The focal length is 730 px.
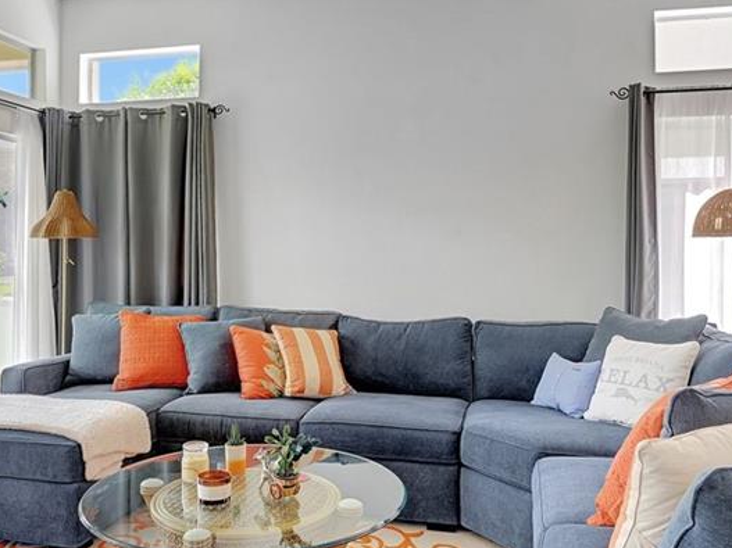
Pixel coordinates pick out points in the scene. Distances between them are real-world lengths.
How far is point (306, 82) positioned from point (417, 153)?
85 centimetres

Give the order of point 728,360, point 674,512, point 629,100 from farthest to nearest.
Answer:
1. point 629,100
2. point 728,360
3. point 674,512

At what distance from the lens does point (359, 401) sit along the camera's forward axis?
3505 millimetres

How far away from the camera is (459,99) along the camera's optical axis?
4.41 metres

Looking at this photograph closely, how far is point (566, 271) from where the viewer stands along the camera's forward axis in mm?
4294

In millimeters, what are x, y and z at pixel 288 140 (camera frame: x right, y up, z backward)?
(-496, 844, -4650)

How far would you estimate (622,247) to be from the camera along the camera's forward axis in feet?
13.8

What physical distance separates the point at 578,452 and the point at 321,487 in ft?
3.28

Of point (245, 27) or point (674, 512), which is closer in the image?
point (674, 512)

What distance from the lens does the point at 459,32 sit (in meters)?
4.41

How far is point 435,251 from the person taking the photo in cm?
444

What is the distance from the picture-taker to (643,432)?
6.47ft

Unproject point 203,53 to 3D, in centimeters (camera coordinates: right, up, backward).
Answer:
(-106, 143, -477)

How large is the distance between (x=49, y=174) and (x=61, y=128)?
31 centimetres

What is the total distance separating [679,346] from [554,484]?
104 cm

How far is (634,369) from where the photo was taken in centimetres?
301

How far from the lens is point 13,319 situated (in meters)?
4.59

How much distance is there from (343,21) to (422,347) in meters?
2.15

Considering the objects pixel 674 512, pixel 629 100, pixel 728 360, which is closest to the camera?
pixel 674 512

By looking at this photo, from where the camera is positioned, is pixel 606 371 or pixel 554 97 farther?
pixel 554 97

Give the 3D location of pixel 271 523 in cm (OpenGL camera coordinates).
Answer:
(-27, -73, -210)

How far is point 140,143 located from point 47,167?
64 centimetres
